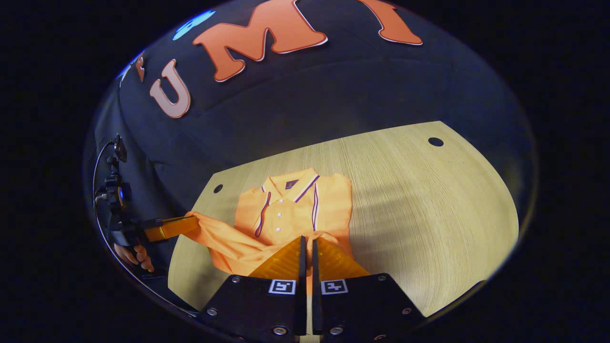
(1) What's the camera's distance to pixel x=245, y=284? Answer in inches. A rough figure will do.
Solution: 2 in
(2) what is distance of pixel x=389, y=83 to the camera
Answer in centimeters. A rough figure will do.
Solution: 32 cm
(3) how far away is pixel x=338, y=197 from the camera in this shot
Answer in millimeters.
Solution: 313 mm
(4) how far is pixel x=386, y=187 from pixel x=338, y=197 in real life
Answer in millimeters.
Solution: 111 mm
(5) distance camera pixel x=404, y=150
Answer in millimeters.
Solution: 363 mm
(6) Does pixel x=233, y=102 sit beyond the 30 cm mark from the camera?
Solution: yep
